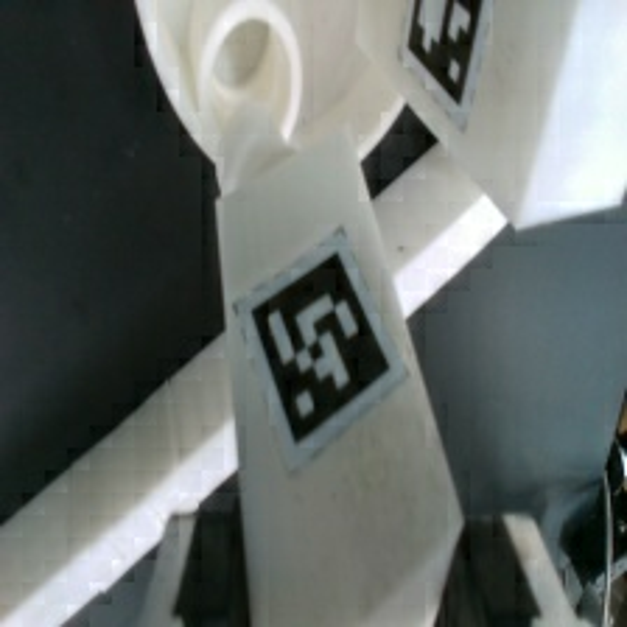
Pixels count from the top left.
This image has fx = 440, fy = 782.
Prompt: How far does the camera sit from the surface at (328, 62)?
Response: 0.166 m

Prompt: If you measured from the camera, would the surface at (510, 76) or the surface at (138, 99) be closer?
Response: The surface at (510, 76)

Prompt: Find the difference in distance from the camera, the surface at (228, 474) versus the surface at (309, 177).
Response: 0.112 m

Prompt: Pick the nearer of the surface at (104, 351) and the surface at (499, 244).
Response: The surface at (104, 351)

